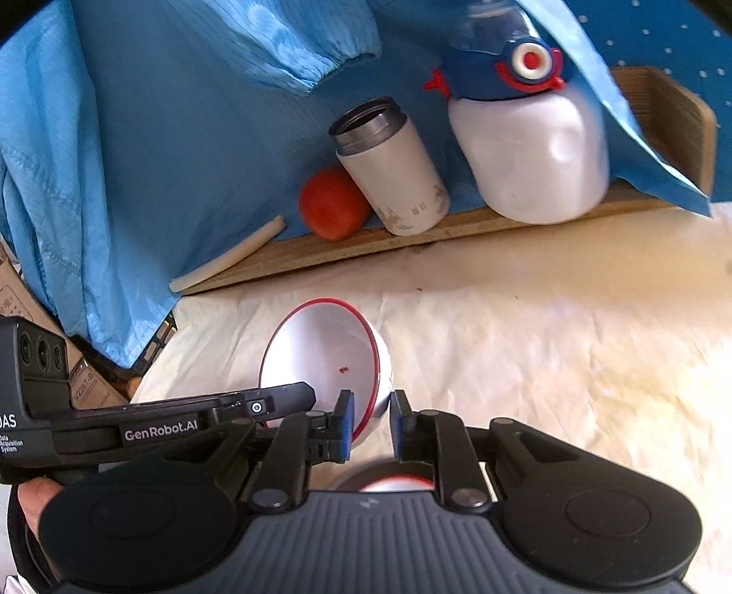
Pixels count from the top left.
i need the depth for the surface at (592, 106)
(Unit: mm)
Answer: 140 millimetres
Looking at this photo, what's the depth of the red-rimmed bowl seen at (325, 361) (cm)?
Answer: 18.3 centimetres
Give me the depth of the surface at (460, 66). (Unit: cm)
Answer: 15.6 centimetres
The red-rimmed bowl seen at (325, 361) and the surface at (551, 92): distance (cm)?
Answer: 20.2 centimetres
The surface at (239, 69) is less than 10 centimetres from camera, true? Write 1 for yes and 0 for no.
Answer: 0
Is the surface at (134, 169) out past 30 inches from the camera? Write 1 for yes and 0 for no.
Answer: 0
